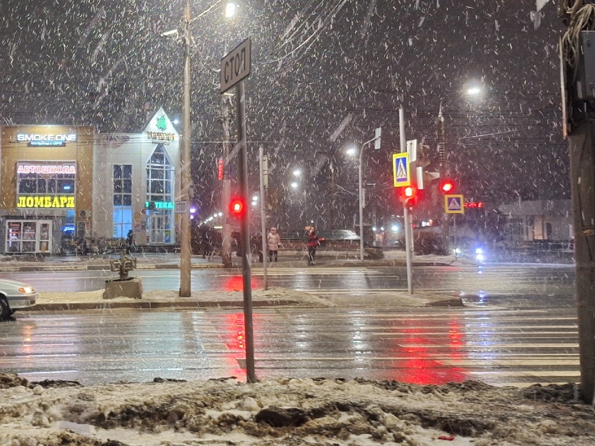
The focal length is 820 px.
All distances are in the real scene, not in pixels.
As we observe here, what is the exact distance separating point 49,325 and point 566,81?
1196cm

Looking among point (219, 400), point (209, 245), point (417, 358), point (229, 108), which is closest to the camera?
point (219, 400)

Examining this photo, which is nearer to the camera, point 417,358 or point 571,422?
point 571,422

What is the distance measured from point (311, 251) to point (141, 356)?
3667 cm

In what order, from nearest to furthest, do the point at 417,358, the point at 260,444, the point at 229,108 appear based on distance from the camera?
the point at 260,444
the point at 417,358
the point at 229,108

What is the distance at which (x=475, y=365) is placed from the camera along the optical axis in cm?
1229

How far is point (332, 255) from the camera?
203 ft

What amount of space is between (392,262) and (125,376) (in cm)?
4431

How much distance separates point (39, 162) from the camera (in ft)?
206

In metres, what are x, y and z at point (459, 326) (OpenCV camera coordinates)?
(3.16, 2.05, 17.80)

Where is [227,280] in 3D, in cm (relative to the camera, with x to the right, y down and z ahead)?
(-283, 227, 3289)

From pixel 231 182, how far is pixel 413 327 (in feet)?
60.5

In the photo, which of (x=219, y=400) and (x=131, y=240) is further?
(x=131, y=240)

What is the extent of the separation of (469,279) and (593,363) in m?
27.5

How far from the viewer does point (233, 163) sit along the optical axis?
4417cm

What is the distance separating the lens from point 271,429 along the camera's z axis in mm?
6749

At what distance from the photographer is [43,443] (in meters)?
5.86

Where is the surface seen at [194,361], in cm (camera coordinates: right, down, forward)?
(-150, 198, 1200)

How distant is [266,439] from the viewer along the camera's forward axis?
6507 millimetres

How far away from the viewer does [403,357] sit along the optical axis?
1301cm

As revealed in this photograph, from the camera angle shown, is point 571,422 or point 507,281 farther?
point 507,281

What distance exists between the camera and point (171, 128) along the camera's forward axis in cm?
6620

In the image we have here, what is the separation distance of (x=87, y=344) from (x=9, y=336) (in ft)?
7.18
